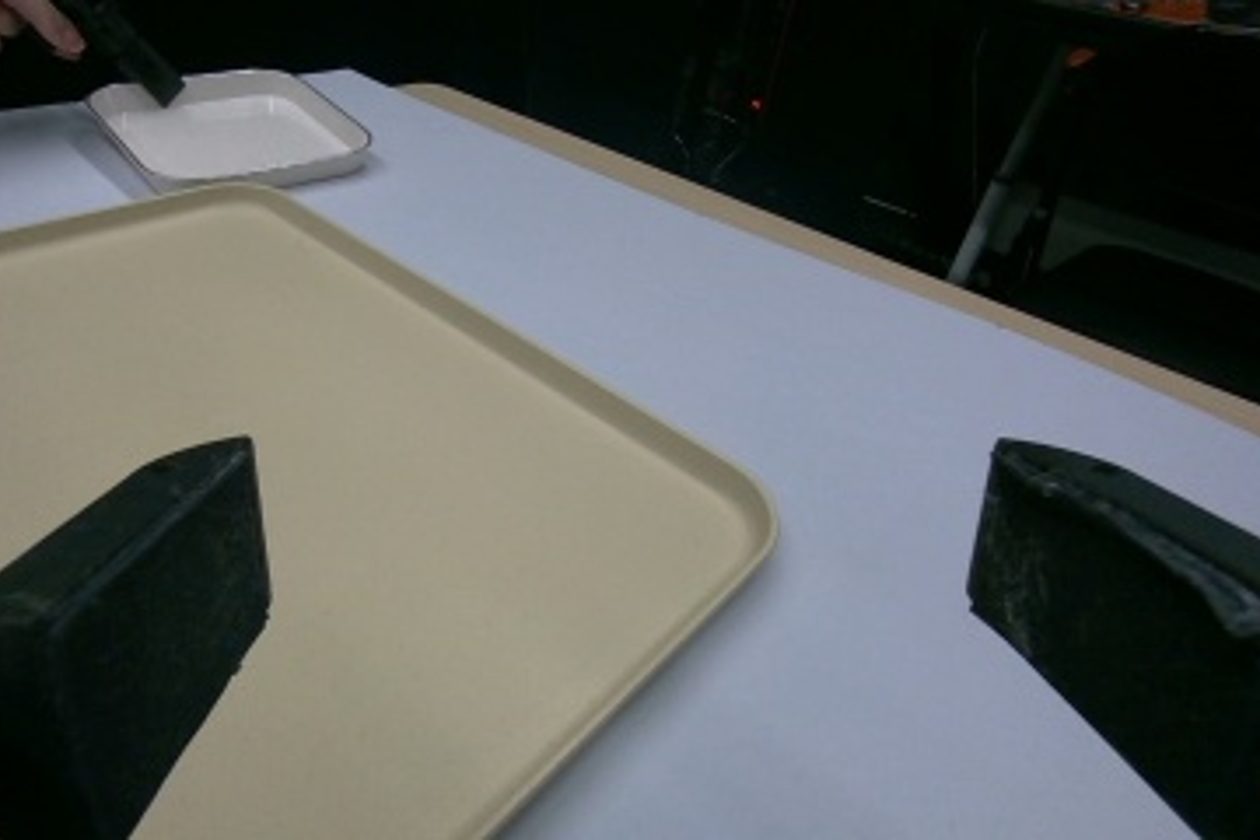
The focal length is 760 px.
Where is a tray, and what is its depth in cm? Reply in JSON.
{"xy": [512, 533], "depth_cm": 26.5}
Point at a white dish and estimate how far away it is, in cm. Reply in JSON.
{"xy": [246, 127], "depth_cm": 56.2}
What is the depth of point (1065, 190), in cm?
132.8
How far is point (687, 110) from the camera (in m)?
1.857
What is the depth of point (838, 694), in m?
0.228
